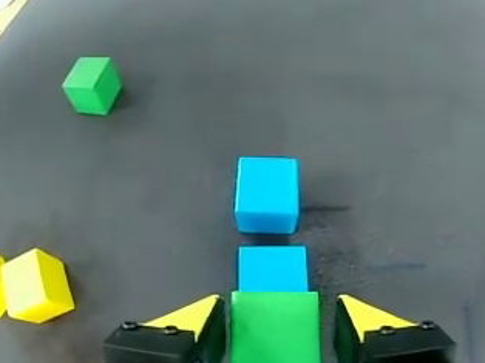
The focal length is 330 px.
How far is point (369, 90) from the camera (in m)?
0.226
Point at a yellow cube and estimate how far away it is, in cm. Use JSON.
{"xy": [36, 281], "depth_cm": 11.9}
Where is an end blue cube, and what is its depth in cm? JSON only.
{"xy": [266, 207], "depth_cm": 15.0}
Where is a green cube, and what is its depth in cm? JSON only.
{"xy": [272, 325], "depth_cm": 10.4}
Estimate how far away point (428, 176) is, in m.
0.193
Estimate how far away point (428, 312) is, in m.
0.154
